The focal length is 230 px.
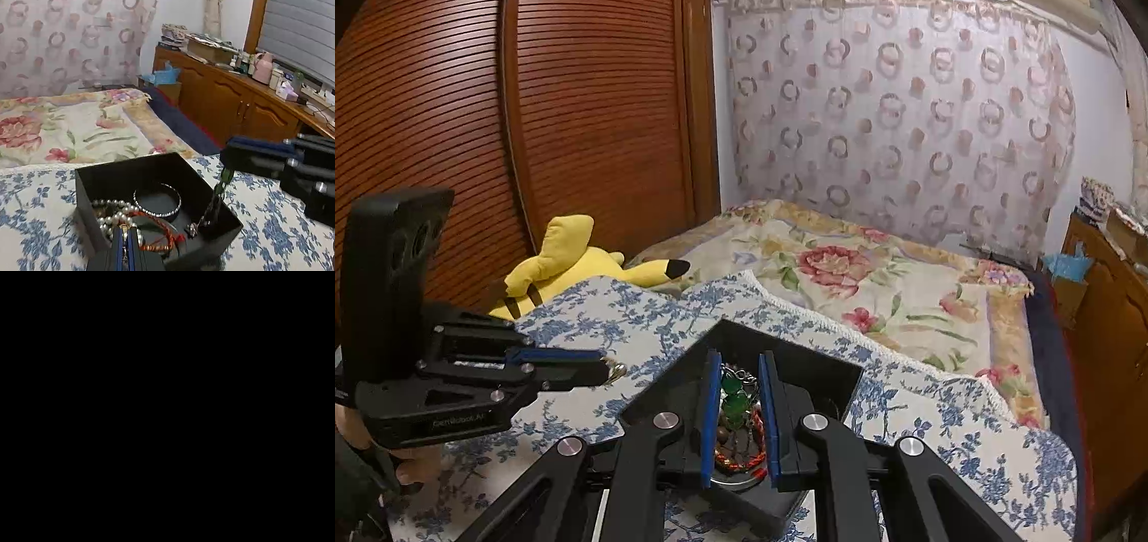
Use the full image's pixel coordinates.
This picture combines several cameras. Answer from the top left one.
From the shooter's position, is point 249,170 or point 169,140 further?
point 169,140

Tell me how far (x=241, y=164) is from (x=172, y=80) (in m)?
1.87

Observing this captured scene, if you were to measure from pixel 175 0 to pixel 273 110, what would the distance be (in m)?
1.51

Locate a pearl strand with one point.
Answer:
(114, 218)

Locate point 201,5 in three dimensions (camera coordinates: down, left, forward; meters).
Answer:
(-1.408, -0.421, 2.142)

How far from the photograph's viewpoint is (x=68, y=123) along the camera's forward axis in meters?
0.97

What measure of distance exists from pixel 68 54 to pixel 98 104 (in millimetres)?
902

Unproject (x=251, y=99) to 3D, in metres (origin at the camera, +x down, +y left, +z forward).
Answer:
(-0.256, -0.569, 1.454)

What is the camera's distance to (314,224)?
1.042ft

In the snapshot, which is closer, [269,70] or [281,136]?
[281,136]

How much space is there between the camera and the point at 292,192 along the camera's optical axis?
0.372ft

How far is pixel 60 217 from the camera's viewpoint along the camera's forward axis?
0.22 meters

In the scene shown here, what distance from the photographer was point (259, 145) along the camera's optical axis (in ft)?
0.52

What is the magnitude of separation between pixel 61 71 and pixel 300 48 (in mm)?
1997

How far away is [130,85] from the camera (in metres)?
2.20

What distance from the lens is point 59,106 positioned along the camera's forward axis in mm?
1108

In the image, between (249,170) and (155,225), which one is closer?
(249,170)

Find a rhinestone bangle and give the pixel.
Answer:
[157,200]

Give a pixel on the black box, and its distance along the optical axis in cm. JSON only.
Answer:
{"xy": [216, 228], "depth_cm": 23.1}

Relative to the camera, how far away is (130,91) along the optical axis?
1.44 metres
